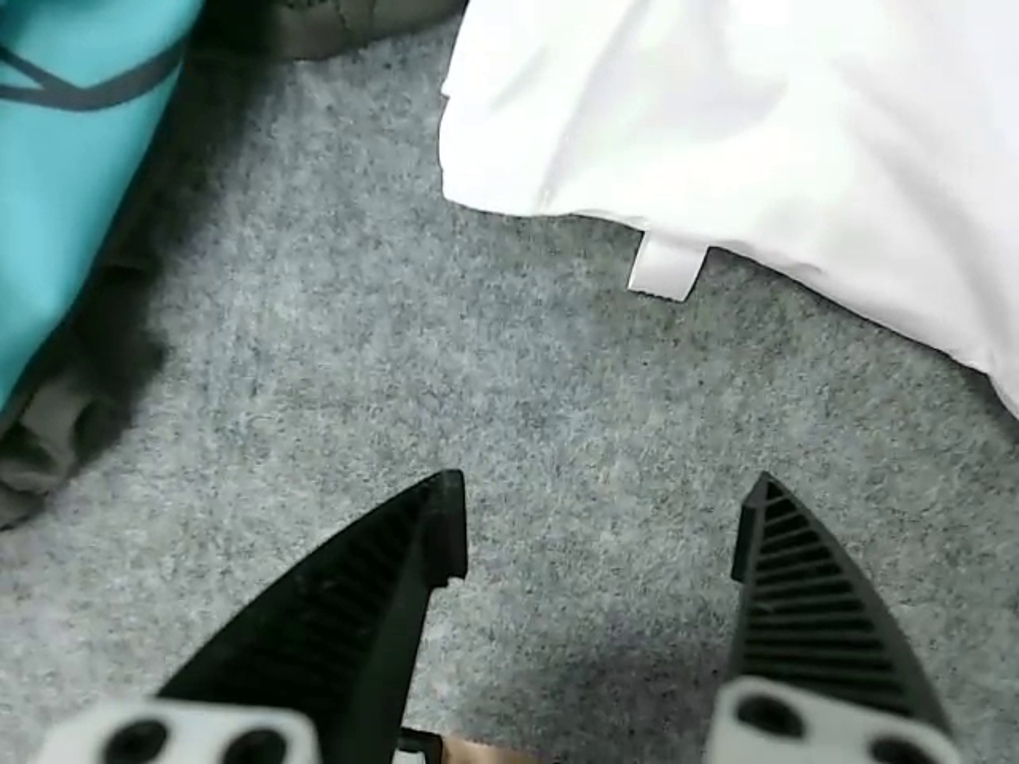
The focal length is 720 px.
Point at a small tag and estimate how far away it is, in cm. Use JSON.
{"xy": [666, 266], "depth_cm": 17.1}
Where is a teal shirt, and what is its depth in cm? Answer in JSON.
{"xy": [81, 145], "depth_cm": 13.3}
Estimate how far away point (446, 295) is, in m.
0.17
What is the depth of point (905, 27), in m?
0.15
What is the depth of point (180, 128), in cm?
16.5
